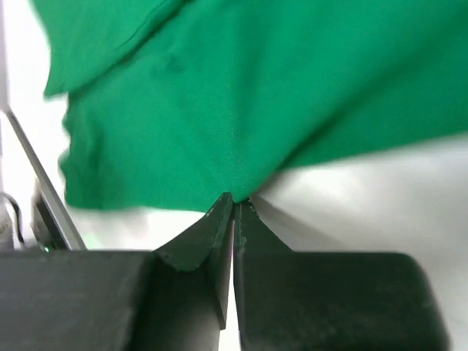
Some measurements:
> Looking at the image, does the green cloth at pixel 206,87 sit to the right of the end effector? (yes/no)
No.
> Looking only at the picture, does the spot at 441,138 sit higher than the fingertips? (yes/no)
Yes.
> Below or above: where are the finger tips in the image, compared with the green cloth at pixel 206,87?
Below.
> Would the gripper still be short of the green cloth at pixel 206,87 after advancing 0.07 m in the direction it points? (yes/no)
No.
